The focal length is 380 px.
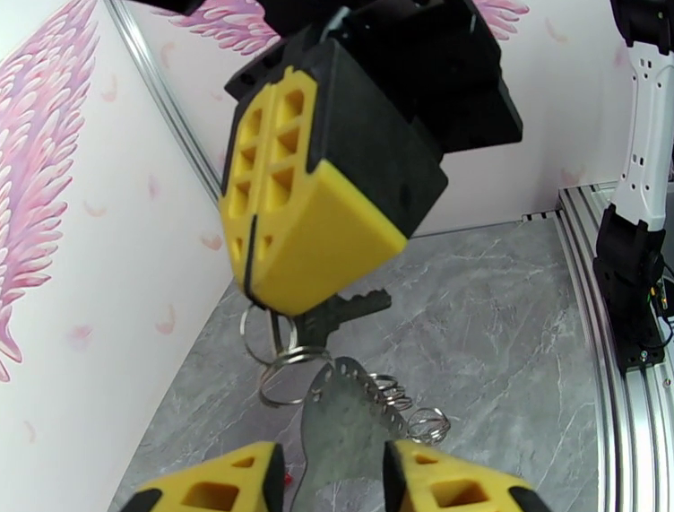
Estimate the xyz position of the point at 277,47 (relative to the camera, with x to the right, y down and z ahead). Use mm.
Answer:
(-21, -75, 119)

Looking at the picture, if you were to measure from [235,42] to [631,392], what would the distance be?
860 millimetres

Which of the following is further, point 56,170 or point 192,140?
point 192,140

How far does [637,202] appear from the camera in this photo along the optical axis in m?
0.284

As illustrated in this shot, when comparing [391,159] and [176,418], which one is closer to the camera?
[391,159]

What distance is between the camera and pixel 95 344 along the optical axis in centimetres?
54.2

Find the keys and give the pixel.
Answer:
(345, 308)

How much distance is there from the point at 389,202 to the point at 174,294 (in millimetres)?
733

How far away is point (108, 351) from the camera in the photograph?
563 millimetres

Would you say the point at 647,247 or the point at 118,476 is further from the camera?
the point at 118,476

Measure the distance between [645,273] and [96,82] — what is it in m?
0.962

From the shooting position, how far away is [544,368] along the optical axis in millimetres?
385

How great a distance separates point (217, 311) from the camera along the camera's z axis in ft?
2.584

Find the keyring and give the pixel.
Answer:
(332, 409)

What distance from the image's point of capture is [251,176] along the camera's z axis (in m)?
0.103

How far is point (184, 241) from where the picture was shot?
2.562ft

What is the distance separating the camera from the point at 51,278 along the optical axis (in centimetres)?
48.9

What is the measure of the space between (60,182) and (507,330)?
0.764m

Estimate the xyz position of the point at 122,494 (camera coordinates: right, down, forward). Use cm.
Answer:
(-37.5, 40.9, 46.1)
